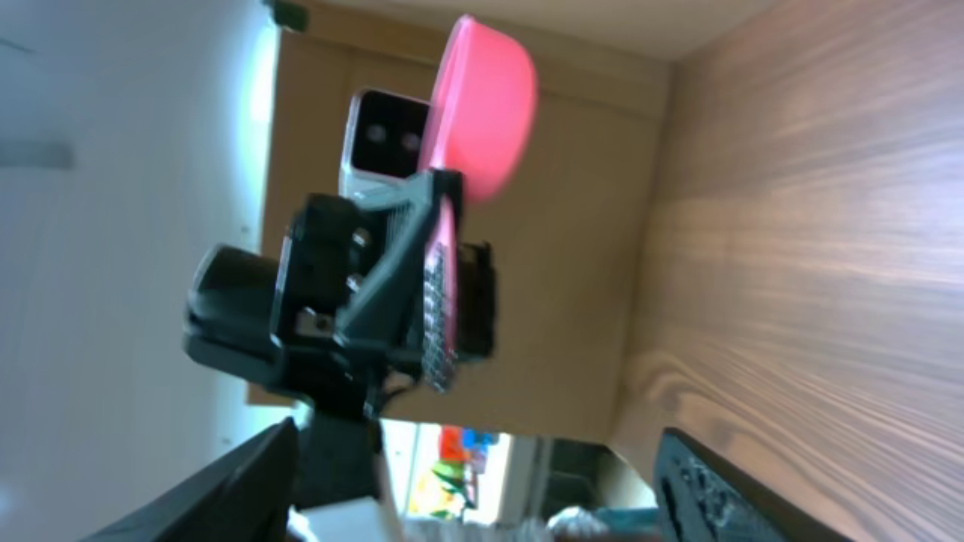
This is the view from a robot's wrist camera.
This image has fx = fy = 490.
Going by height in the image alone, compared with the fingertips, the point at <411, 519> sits lower.
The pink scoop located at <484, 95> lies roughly 120 millimeters from the fingertips.
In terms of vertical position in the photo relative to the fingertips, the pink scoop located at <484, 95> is further up.
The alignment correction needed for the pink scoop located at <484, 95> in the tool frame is 2 millimeters to the right and 56 millimeters up.
